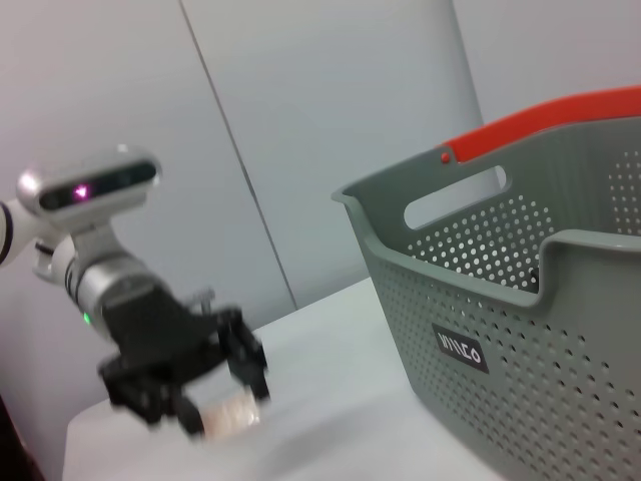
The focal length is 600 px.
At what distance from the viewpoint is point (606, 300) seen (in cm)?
24.6

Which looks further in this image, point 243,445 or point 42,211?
point 243,445

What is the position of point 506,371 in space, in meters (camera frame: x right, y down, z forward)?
(0.101, 0.072, 0.342)

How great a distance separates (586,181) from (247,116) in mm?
443

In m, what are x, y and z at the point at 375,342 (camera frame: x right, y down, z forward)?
(0.054, 0.111, 0.675)

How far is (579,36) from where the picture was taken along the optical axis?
65.9cm

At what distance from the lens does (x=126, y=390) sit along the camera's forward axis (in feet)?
1.379

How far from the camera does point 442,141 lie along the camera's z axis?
3.015ft

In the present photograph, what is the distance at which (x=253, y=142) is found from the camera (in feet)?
2.727

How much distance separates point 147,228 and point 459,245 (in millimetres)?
430

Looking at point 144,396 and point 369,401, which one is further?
point 369,401

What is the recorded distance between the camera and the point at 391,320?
505 mm

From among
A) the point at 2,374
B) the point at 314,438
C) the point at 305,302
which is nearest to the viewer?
the point at 314,438

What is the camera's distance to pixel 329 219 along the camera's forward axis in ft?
2.913

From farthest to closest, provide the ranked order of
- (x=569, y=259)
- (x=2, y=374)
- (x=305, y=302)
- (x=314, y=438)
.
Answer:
(x=305, y=302), (x=2, y=374), (x=314, y=438), (x=569, y=259)

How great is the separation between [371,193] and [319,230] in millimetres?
357

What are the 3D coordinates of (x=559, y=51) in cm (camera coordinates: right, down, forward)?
(26.4, -21.7, 69.5)

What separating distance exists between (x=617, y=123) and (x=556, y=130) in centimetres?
5.9

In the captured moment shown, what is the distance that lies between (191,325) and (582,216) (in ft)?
1.256

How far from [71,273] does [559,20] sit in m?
0.566

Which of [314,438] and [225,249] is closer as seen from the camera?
[314,438]

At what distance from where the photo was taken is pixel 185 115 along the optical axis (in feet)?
2.609

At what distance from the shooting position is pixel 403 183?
54.9 cm
